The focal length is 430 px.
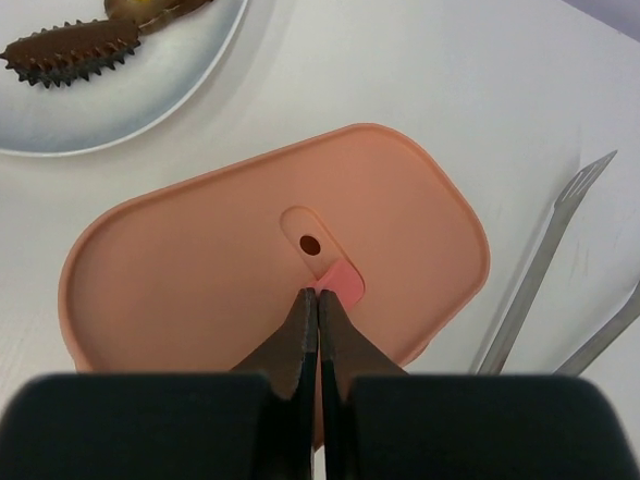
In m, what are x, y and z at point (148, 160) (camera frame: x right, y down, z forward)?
(-0.106, -0.049, 0.263)

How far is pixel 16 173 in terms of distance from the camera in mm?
241

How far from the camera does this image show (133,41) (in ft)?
0.844

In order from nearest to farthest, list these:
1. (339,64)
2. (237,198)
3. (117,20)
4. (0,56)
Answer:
(237,198), (0,56), (117,20), (339,64)

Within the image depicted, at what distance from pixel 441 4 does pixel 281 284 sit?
1.049 feet

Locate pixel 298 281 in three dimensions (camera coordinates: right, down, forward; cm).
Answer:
(-0.8, 1.5, 15.9)

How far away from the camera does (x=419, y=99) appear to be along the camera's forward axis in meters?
0.332

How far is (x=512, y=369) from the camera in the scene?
0.978ft

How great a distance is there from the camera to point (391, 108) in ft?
1.059

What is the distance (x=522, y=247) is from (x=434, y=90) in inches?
5.55

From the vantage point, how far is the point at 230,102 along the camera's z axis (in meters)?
0.287

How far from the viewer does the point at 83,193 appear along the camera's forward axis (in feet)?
0.813

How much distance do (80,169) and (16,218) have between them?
0.043 meters

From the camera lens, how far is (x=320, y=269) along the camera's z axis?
0.531 ft

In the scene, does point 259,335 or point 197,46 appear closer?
point 259,335

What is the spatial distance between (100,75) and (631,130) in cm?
44.5

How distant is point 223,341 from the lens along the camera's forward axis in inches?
5.84

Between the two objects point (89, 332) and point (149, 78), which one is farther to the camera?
point (149, 78)

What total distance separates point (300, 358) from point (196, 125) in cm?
22.7

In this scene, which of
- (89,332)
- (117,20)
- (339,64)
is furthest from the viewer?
(339,64)

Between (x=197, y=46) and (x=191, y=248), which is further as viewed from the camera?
(x=197, y=46)

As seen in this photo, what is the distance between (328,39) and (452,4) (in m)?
0.127

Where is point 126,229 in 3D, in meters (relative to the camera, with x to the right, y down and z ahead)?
(-0.066, -0.004, 0.147)
